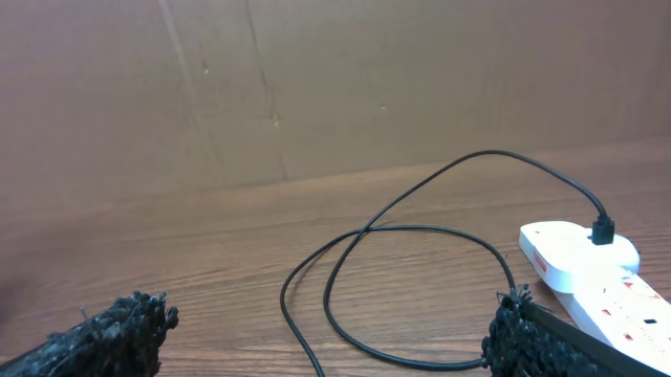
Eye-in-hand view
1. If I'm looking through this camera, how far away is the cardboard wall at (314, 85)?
0.581 m.
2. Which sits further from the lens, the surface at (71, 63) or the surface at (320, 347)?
The surface at (71, 63).
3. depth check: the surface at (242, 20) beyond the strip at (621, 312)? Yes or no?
Yes.
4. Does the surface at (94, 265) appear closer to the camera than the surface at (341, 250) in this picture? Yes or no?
No.
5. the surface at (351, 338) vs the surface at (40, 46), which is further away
The surface at (40, 46).
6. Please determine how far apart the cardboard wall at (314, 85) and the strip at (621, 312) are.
0.491 m.
